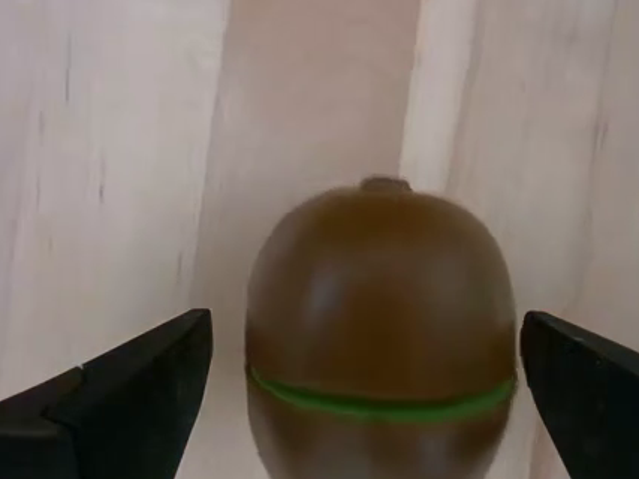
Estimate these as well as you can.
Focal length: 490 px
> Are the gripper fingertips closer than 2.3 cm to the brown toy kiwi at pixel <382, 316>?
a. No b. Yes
a
